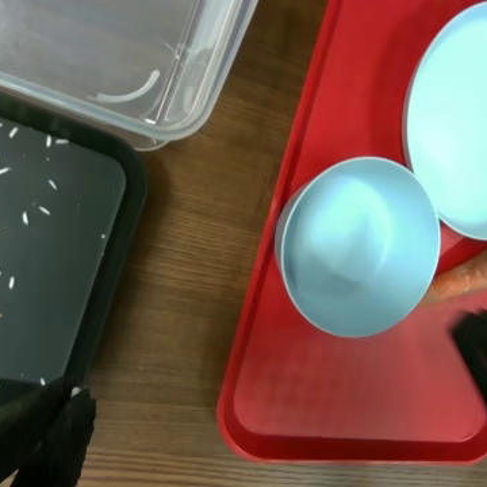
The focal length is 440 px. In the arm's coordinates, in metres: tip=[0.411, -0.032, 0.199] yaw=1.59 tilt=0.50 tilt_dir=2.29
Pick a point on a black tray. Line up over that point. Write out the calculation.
Black tray: pixel (34, 322)
Going straight down, the gripper lands at: (176, 252)
Gap right in the image ≈ -0.084 m
Gap up in the image ≈ -0.036 m
Image right, in the arm's axes = (cos(yaw), sin(yaw)) = (cos(1.59), sin(1.59)) = (-0.019, 1.000)
Image up, in the arm's axes = (-sin(yaw), cos(yaw)) = (-1.000, -0.019)
Move = gap right × image right + gap up × image up = -0.084 × (-0.019, 1.000) + (-0.036) × (-1.000, -0.019) = (0.038, -0.083) m
Target = tip + move = (0.411, -0.032) + (0.038, -0.083) = (0.449, -0.115) m
Length of the move = √(0.038² + (-0.083)²) = 0.091 m
Lined up before moving (within 0.02 m)? 0.091 ≥ 0.02, so no
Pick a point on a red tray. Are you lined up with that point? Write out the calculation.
Red tray: pixel (332, 399)
Going straight down, the gripper lands at: (176, 252)
Gap right in the image ≈ 0.117 m
Gap up in the image ≈ -0.124 m
Image right, in the arm's axes = (cos(yaw), sin(yaw)) = (cos(1.59), sin(1.59)) = (-0.019, 1.000)
Image up, in the arm's axes = (-sin(yaw), cos(yaw)) = (-1.000, -0.019)
Move = gap right × image right + gap up × image up = 0.117 × (-0.019, 1.000) + (-0.124) × (-1.000, -0.019) = (0.122, 0.119) m
Target = tip + move = (0.411, -0.032) + (0.122, 0.119) = (0.533, 0.087) m
Length of the move = √(0.122² + 0.119²) = 0.170 m
Lined up (within 0.02 m)? 0.170 ≥ 0.02, so no
